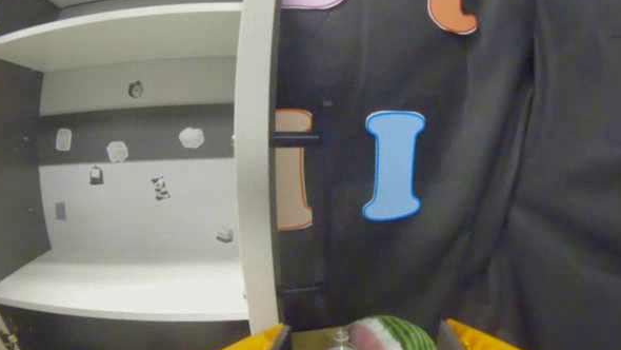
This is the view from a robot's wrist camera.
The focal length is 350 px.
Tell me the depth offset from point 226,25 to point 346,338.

Around 17.2 cm deeper.

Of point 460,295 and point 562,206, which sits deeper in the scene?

Point 460,295.

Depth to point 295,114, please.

61.5 cm from the camera.

